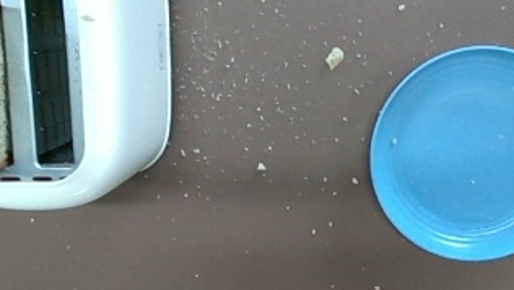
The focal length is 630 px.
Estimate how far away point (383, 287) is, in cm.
61.8
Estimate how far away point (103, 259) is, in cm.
61.0
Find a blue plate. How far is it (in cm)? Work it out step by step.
Position in the image: (479, 134)
Endpoints: (479, 46), (479, 259)
Apparent size = 259 - 46 = 213 px
Physical size ≈ 19.8 cm
Distance = focal length · physical size / apparent size = 630 · 19.8 / 213 = 58.6 cm
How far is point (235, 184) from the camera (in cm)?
59.8
